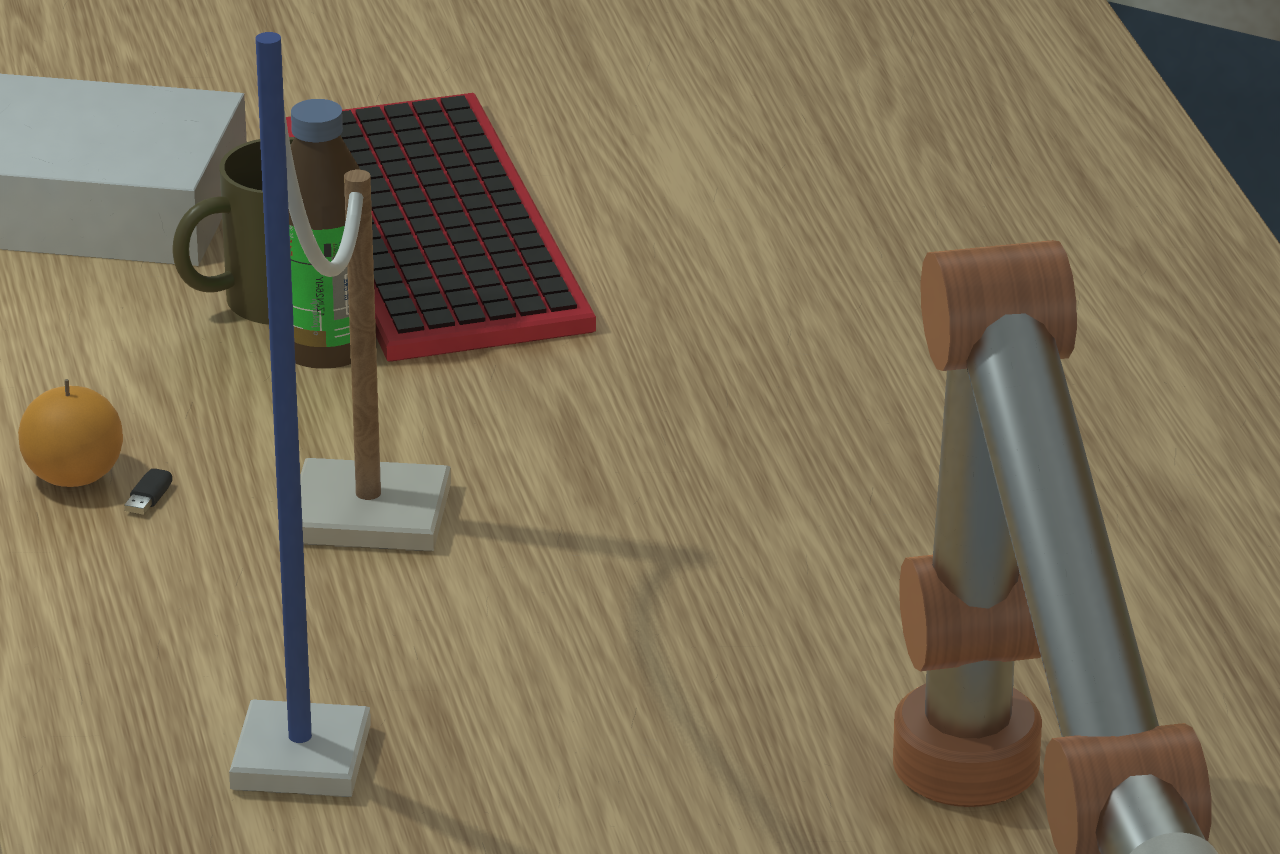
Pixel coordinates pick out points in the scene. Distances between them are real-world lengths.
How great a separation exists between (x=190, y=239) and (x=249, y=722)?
51.6 cm

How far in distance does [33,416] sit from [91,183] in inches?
10.44

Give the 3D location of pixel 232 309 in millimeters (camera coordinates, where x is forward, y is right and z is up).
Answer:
(2925, -249, 72)

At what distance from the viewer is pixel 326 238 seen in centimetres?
282.1

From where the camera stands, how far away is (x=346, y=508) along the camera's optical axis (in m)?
2.707

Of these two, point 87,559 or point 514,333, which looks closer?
point 87,559

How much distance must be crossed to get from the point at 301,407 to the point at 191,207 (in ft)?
0.482

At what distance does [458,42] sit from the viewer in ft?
10.599

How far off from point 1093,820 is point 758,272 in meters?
0.837

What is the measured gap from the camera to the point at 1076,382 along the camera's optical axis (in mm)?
2854

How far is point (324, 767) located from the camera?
2495 millimetres

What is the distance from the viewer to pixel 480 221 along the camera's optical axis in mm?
2986

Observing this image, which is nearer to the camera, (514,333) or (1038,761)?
(1038,761)

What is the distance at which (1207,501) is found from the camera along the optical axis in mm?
2742

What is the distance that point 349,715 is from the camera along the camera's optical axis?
253.5cm

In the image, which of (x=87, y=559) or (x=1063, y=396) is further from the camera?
(x=87, y=559)

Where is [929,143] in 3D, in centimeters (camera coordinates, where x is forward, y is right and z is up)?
(310.9, 18.8, 18.4)
